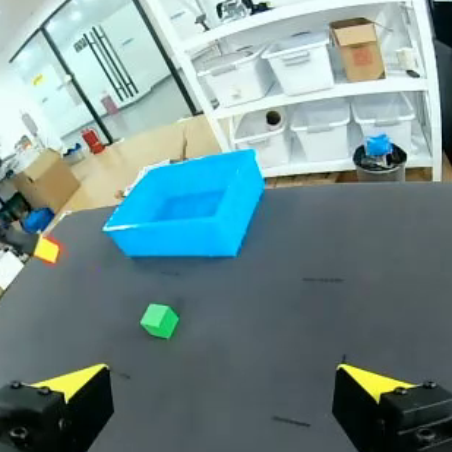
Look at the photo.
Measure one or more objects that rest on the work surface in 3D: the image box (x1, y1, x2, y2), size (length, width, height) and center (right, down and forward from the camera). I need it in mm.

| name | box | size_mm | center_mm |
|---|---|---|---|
| green cube | [140, 304, 180, 339] | [34, 34, 27] | [-78, 117, 356] |

